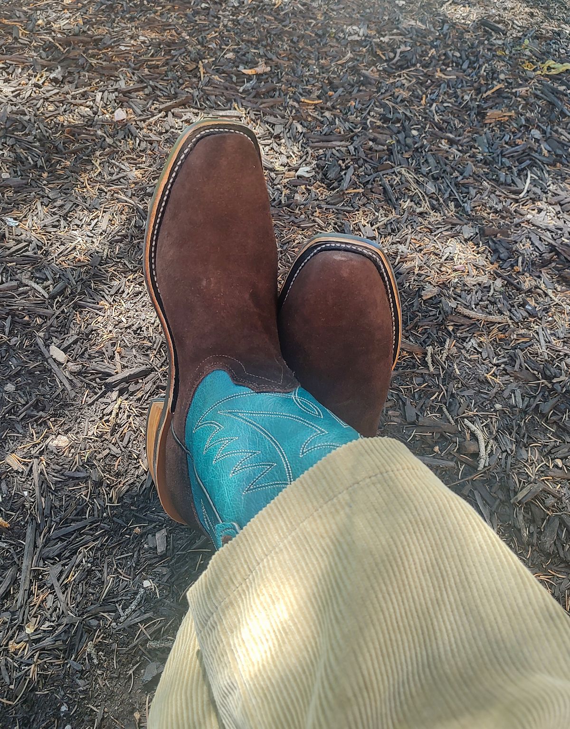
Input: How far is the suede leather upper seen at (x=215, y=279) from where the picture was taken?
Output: Roughly 55.6 cm.
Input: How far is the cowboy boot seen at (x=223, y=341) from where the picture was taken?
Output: Roughly 54.3 cm.
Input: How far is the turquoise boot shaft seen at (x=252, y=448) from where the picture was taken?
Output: Roughly 45.5 cm.
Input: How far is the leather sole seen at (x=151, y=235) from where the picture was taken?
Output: Roughly 56.2 cm.
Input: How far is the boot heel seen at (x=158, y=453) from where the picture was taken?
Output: Roughly 51.3 cm.
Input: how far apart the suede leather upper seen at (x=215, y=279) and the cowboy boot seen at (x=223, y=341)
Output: It's about 5.0 cm.
